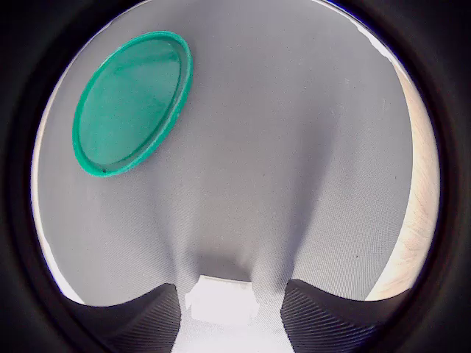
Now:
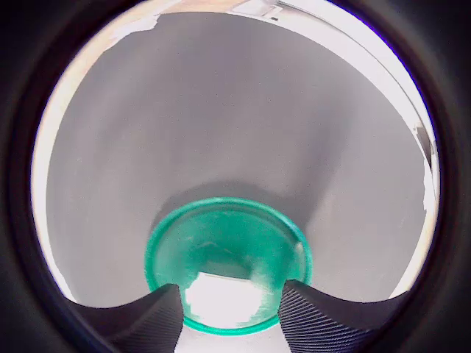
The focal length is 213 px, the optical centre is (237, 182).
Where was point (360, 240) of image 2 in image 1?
[254, 29]
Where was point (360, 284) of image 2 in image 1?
[302, 76]
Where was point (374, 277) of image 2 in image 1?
[330, 77]
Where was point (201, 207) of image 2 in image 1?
[112, 56]
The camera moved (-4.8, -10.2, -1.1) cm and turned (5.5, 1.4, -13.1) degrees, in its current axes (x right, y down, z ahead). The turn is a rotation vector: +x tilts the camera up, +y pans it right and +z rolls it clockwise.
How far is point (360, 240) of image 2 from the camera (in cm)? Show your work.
Match in image 1: (254, 29)
Lens distortion: too large to triangulate
Depth ~ 9.3 cm
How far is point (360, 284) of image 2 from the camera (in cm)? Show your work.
Match in image 1: (302, 76)
Lens distortion: too large to triangulate
Depth ~ 9.2 cm
